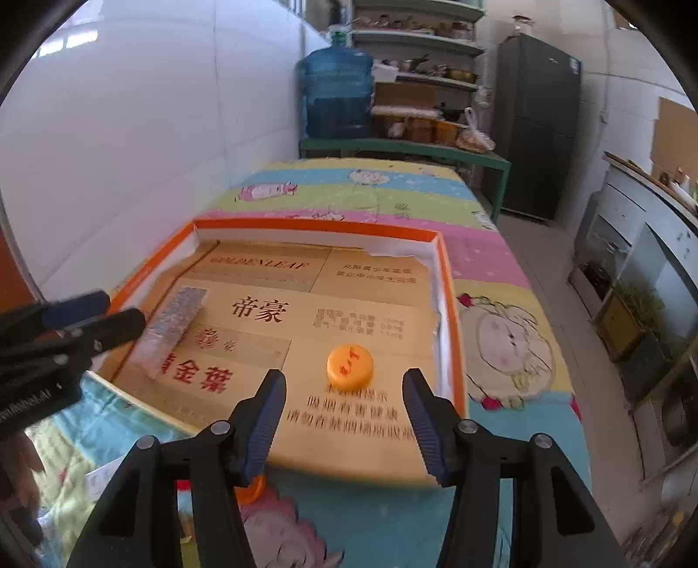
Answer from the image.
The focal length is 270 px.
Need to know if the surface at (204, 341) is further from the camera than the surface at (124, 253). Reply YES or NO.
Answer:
NO.
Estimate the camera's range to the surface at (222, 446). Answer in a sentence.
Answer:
In camera coordinates, the surface at (222, 446) has a depth of 0.07 m.
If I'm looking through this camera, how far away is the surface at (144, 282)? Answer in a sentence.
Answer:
The depth at the surface at (144, 282) is 0.23 m.
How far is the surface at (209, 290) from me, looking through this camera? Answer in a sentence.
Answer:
Measured from the camera, the surface at (209, 290) is 0.23 m away.
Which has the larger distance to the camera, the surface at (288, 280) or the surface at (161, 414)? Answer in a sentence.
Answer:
Between the surface at (161, 414) and the surface at (288, 280), the one that lies farther from the camera is the surface at (288, 280).
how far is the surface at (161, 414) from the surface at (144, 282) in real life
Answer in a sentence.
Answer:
The actual distance between the surface at (144, 282) and the surface at (161, 414) is close to 0.18 m.
